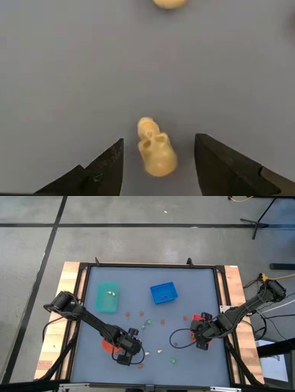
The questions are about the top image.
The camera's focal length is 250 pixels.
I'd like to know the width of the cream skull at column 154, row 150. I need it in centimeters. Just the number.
1.3
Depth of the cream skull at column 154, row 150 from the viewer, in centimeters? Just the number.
9.8
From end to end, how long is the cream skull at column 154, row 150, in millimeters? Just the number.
25
